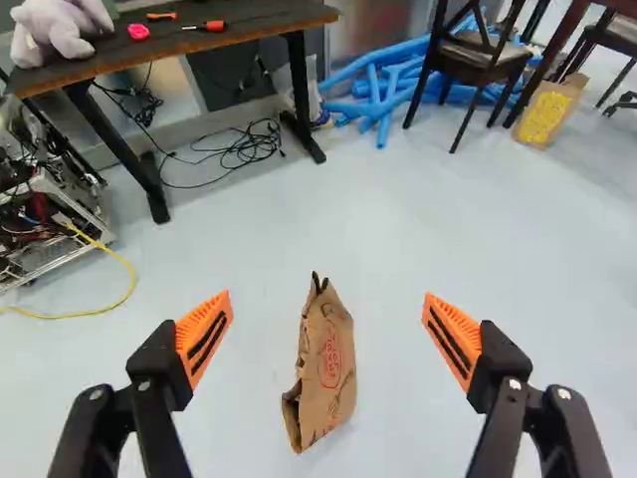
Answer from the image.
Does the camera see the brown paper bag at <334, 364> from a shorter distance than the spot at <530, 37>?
Yes.
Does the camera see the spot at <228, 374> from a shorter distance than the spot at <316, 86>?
Yes.
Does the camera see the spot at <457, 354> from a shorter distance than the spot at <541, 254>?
Yes.
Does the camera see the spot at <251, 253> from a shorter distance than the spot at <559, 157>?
Yes.
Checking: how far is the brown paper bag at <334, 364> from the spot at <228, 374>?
Looks like 39 centimeters.
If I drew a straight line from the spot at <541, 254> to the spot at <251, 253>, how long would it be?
Best guess: 131 centimeters.
